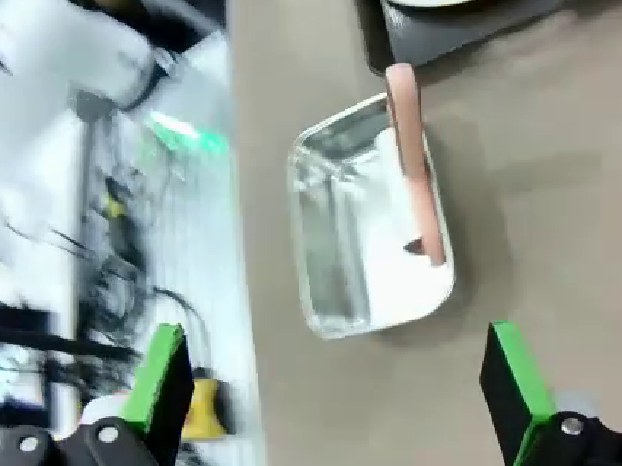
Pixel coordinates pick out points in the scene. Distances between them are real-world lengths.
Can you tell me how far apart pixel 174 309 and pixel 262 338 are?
0.37 meters

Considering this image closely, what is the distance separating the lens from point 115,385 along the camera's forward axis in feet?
2.89

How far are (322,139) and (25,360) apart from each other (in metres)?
0.83

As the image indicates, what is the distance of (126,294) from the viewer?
3.012 ft

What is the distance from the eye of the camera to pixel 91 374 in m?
0.91

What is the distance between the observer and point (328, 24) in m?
0.56

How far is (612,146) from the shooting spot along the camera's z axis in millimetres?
343

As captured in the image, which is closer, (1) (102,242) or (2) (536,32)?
(2) (536,32)

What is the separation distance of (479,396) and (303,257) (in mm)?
177

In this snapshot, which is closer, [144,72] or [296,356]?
[296,356]

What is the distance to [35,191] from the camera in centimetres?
123.4

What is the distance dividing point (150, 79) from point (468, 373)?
637 millimetres

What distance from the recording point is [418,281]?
42.1 cm

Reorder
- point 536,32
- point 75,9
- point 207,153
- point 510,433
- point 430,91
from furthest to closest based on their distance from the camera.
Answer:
point 207,153
point 75,9
point 430,91
point 536,32
point 510,433

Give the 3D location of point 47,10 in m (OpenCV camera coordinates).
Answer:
(-0.360, -0.291, 0.607)

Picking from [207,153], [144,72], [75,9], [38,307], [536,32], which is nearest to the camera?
[536,32]

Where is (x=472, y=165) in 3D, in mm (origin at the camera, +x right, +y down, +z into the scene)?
(131, -55, 413)

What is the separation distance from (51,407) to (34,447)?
39.59 inches

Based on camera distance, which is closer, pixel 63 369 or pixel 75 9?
pixel 75 9

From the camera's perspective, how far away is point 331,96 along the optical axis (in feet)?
1.74

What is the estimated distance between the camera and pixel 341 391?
1.447 ft

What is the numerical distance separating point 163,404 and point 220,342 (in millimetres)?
655

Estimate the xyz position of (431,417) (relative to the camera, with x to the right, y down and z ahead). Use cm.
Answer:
(9.1, 14.3, 38.5)
